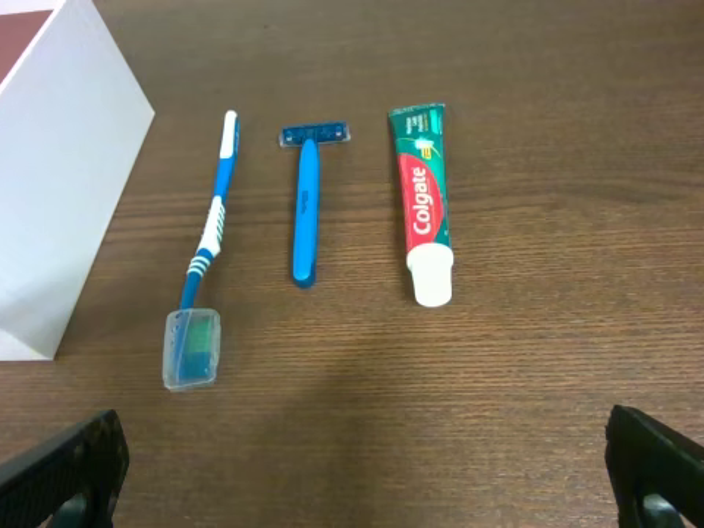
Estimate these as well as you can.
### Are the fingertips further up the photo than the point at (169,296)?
No.

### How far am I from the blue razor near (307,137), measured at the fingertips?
Looks like 0.24 m.

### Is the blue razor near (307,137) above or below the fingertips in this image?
In the image, the blue razor near (307,137) is above the fingertips.

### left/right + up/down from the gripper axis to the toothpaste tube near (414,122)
It's 0.03 m right and 0.03 m up.

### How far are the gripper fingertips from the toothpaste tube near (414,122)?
My estimate: 0.22 m.

